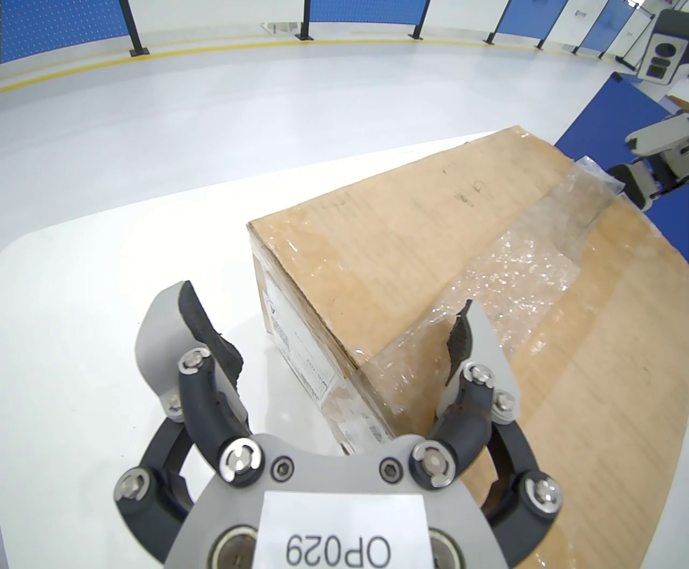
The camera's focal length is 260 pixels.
Who is nearer to the camera, the spot at (245, 184) or the spot at (372, 98)? Answer in JSON.
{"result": "spot at (245, 184)"}

Which one's further back, the spot at (90, 450) or the spot at (103, 360)? Answer in JSON.
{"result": "spot at (103, 360)"}

i need the depth for the spot at (103, 165)
(in millimeters) Answer in JSON.
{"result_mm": 1192}

Estimate how far from the lens the spot at (534, 78) is. (in millimeters) Answer in JSON.
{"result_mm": 2838}

